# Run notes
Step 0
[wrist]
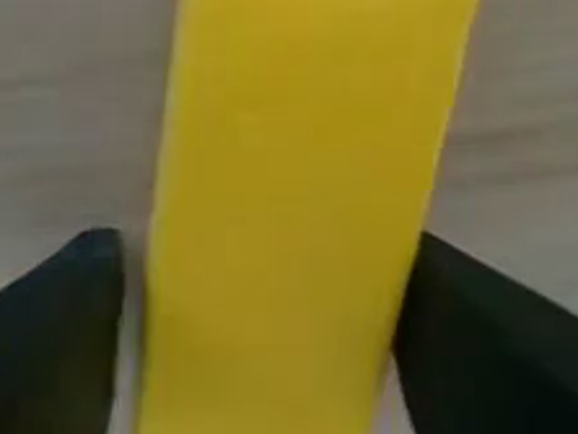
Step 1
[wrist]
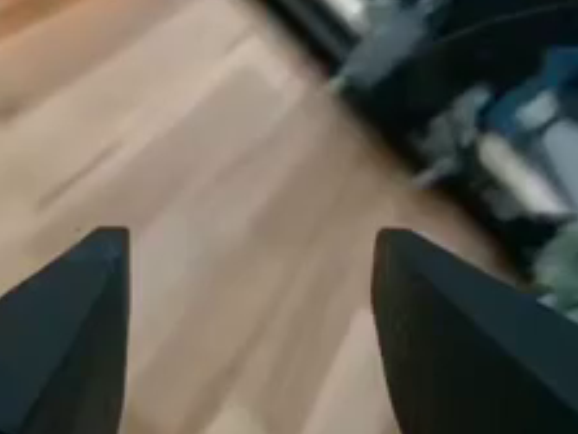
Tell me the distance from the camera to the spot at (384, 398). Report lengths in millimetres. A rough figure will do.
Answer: 520 mm
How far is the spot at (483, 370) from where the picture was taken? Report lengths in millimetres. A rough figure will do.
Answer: 82 mm
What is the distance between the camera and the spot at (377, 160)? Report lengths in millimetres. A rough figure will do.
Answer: 685 mm
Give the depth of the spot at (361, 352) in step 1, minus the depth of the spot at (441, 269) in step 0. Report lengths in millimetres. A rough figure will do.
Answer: 434 mm
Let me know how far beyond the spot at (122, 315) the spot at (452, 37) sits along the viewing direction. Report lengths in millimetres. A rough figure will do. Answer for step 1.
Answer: 588 mm
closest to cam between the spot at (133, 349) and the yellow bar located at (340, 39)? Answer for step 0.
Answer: the yellow bar located at (340, 39)
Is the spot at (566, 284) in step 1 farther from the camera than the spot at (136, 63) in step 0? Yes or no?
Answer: yes
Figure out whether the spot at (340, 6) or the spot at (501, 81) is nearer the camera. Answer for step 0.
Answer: the spot at (340, 6)
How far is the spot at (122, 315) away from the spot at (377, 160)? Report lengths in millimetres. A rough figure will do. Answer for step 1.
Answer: 604 mm
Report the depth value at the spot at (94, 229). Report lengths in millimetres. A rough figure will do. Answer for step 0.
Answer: 102 mm
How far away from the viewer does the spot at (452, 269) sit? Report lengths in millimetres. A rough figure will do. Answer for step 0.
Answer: 96 mm
